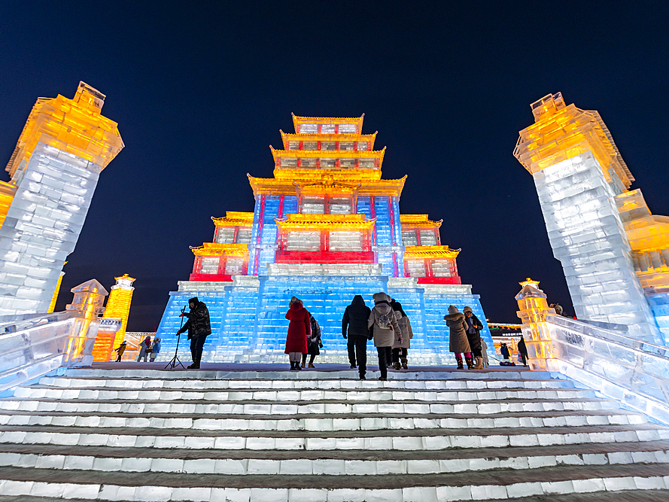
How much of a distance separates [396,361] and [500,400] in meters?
2.69

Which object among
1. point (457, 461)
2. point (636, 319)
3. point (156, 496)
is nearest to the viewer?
point (156, 496)

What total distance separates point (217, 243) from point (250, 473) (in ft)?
83.1

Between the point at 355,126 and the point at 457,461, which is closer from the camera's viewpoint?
the point at 457,461

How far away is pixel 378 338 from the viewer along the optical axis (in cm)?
609

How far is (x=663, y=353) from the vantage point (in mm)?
5219

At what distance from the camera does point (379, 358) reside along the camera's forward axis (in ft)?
19.6

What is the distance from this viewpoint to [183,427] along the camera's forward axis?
13.6 feet

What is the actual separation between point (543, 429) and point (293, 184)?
812 inches

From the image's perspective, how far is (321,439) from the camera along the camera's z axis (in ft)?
12.1

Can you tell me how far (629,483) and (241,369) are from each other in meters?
6.48

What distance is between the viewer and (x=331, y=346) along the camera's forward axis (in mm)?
13836

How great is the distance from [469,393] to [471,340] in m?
3.27

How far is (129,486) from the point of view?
9.41ft

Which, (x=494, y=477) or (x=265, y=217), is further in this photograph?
(x=265, y=217)

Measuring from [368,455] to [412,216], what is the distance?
83.7 feet

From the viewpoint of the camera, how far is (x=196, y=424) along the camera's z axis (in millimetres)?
4126

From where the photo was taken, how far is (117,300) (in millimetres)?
26128

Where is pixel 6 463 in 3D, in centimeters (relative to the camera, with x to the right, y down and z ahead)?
(-375, 243, 333)

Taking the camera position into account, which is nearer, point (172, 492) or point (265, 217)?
point (172, 492)

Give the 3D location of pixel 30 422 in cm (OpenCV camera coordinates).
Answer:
(-439, 247, 422)

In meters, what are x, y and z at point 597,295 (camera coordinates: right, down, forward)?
(7.65, 1.29, 8.73)

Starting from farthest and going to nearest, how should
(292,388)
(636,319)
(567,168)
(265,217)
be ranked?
1. (265,217)
2. (567,168)
3. (636,319)
4. (292,388)
